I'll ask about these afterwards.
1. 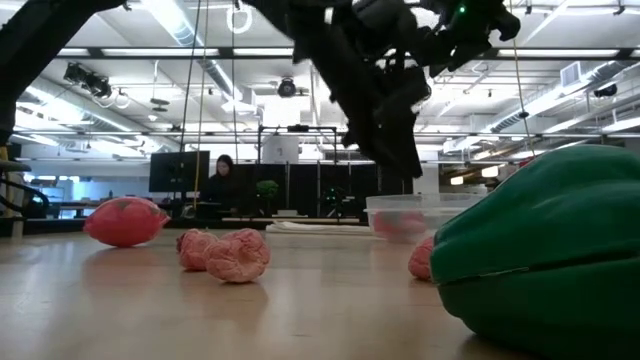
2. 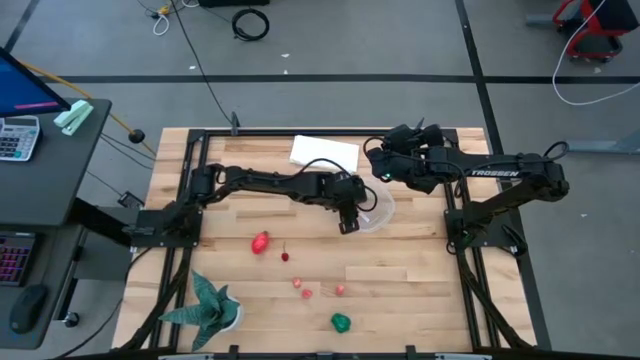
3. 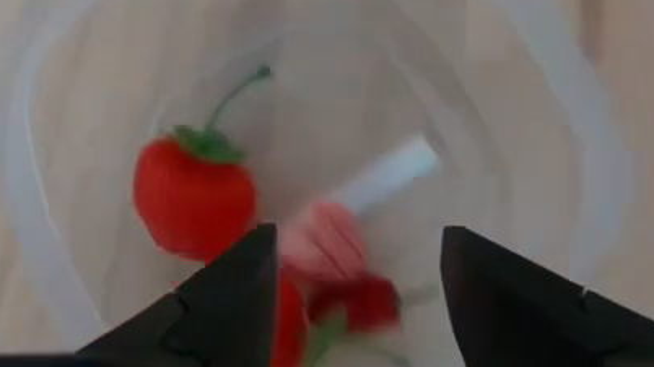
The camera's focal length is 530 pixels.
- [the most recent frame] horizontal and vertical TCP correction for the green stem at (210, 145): Left: 0.04 m / up: 0.00 m.
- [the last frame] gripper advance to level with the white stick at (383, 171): 0.09 m.
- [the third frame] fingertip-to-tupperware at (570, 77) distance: 0.14 m.
